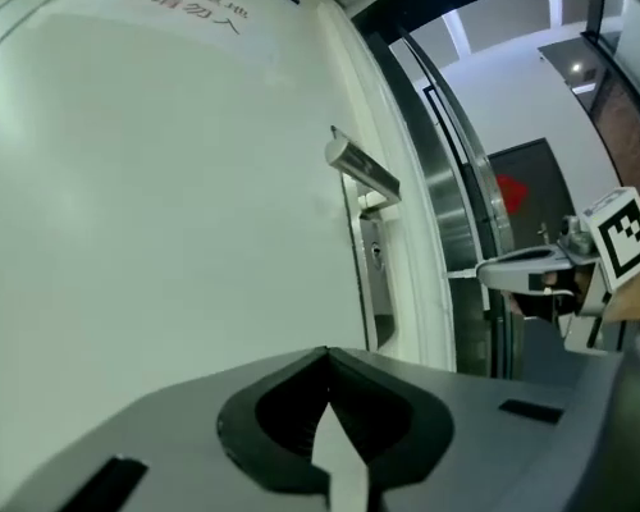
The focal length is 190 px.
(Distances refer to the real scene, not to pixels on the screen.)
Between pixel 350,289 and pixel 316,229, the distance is 7.8 cm.
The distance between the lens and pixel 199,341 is 10.8 cm.
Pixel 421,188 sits 33.1 cm from the camera.
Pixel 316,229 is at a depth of 19.9 cm.
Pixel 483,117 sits 204.8 cm from the camera.
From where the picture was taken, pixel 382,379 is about 6.8 cm away.
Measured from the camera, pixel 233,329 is 12.5 cm away.
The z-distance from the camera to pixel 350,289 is 21.7 cm.
